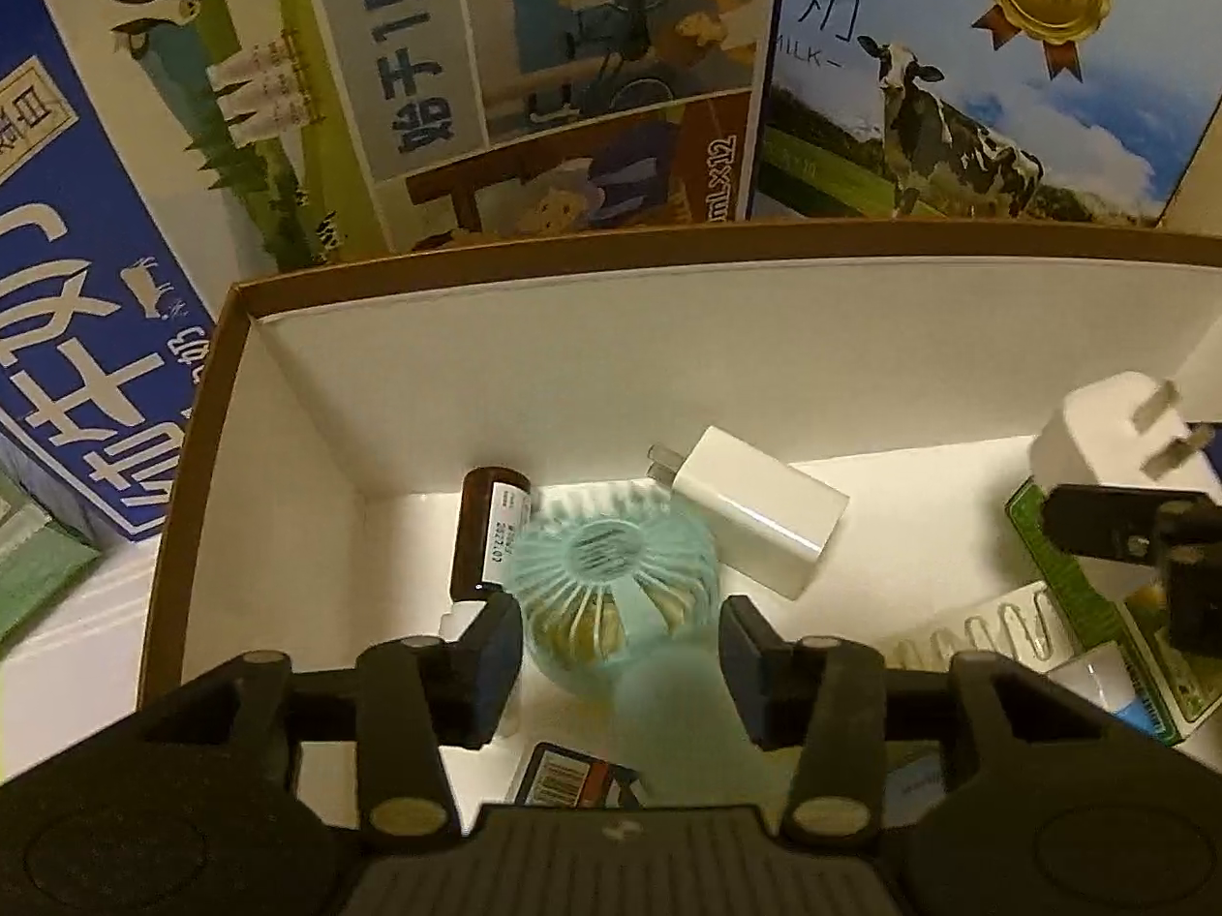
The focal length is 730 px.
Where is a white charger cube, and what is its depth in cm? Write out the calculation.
Position in the image: (756, 512)
Edge pixels: (674, 472), (824, 551)
Size in the image = √((824 - 674)² + (551 - 472)²) = 170 px
Actual size ≈ 5.1 cm
Depth = focal length · actual size / size in the image = 730 · 5.1 / 170 = 21.9 cm
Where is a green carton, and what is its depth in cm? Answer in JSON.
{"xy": [1123, 623], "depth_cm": 19.6}
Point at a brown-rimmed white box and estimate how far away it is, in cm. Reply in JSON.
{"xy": [541, 245], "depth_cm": 17.2}
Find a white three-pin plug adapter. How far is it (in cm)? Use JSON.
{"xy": [1114, 449], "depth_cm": 16.2}
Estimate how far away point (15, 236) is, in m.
0.134
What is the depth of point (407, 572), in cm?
24.6
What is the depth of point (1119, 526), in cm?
14.5
